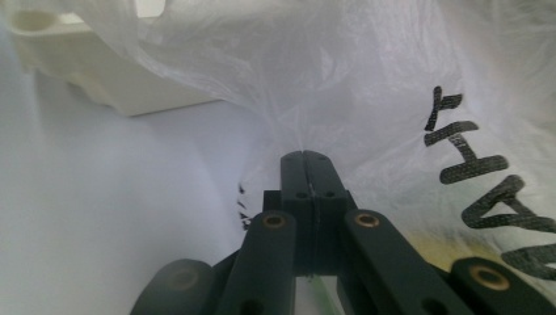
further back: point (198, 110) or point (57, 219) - point (198, 110)
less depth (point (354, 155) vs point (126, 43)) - point (126, 43)
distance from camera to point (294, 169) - 0.109 m
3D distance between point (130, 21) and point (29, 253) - 0.125 m
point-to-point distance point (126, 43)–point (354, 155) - 0.142 m
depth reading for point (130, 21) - 0.122 m
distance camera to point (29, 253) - 0.142 m
